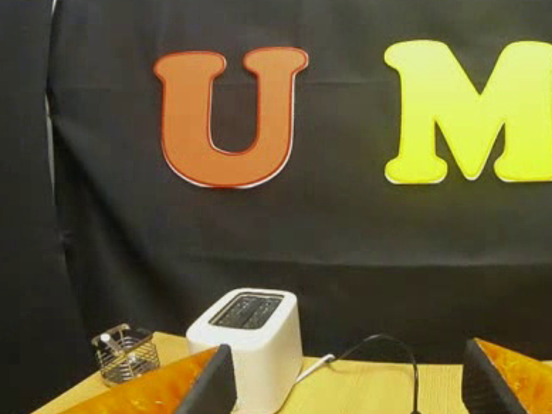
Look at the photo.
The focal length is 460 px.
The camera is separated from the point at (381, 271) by 779 mm.
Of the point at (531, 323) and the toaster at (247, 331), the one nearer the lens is the toaster at (247, 331).
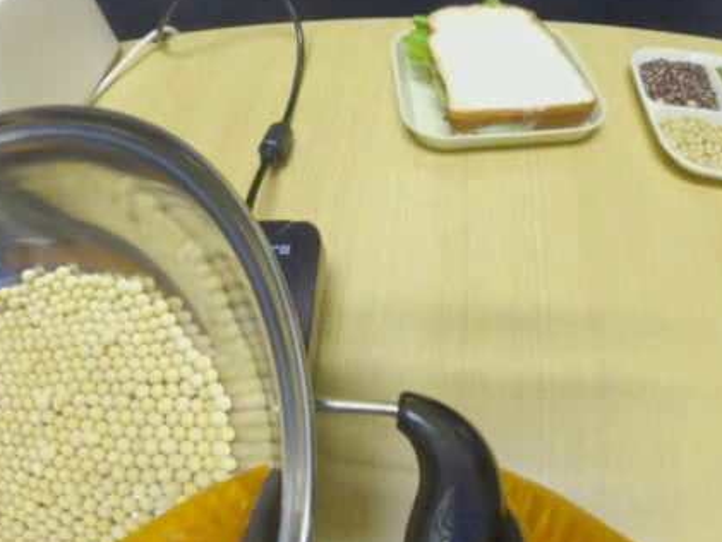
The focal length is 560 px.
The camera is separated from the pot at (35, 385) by 198 mm.
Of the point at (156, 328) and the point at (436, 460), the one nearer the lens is the point at (436, 460).
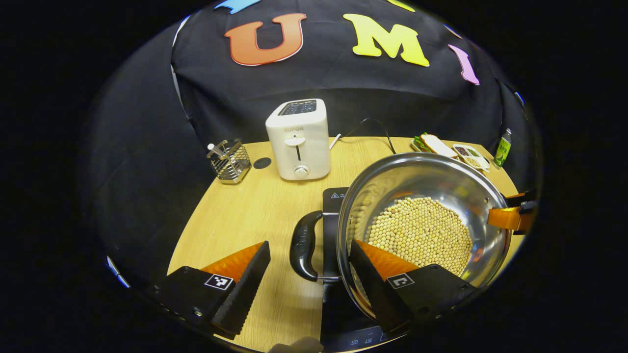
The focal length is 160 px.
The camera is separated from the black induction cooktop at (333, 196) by 249 mm.
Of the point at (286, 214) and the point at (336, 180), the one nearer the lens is the point at (286, 214).
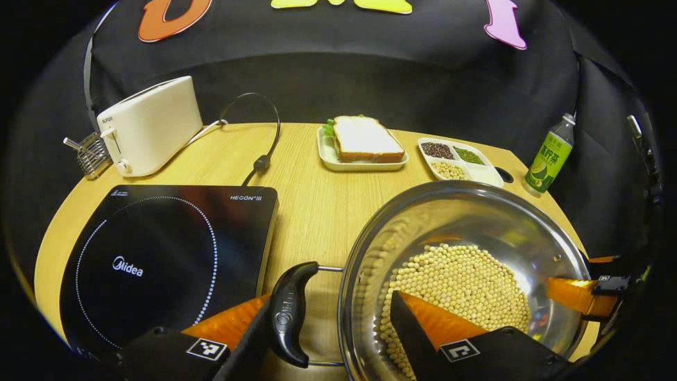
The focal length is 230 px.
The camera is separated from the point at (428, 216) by 194 mm.
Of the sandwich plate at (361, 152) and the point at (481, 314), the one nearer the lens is the point at (481, 314).
